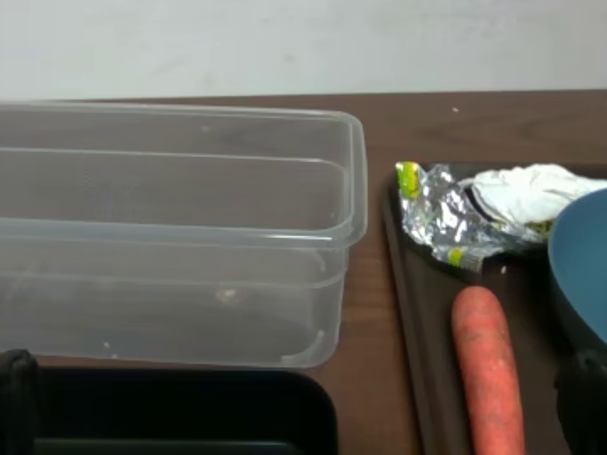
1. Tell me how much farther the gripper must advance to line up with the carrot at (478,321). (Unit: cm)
approx. 15.9 cm
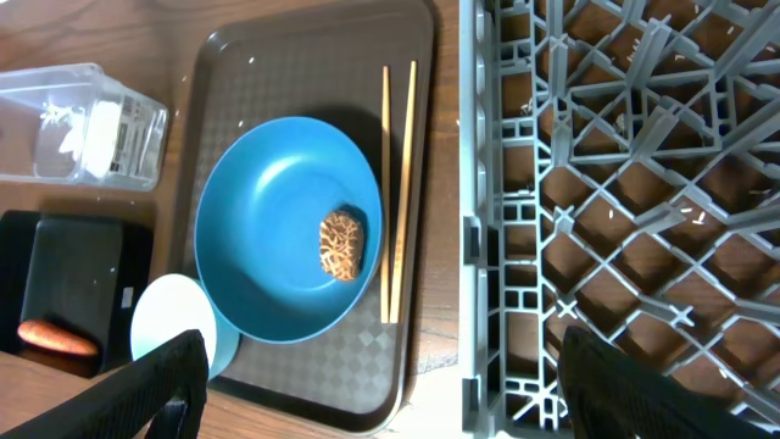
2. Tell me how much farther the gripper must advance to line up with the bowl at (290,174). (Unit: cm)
approx. 32.1 cm
